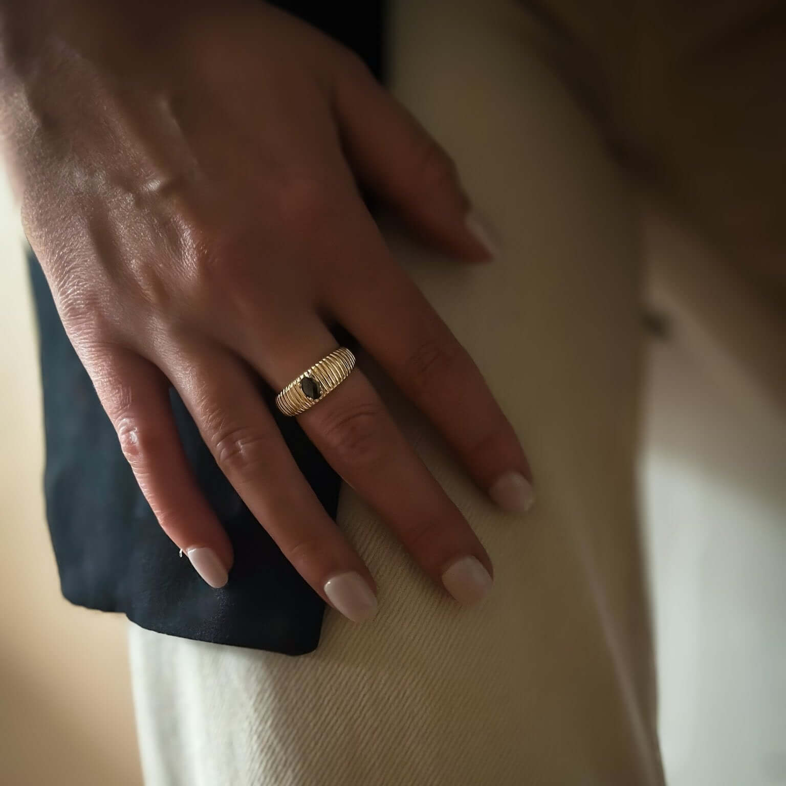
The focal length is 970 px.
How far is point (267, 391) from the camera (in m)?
0.223
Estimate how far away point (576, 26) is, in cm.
26.6
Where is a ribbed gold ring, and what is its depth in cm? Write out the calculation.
Position in the image: (316, 382)
Edge pixels: (281, 410), (352, 353)
Size in pixels = sqrt((352 - 281)^2 + (410 - 353)^2) = 91 px
Actual size ≈ 2.0 cm
Depth = focal length * actual size / size in pixels = 970 * 2.0 / 91 = 21.3 cm
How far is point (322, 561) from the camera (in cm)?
20.4
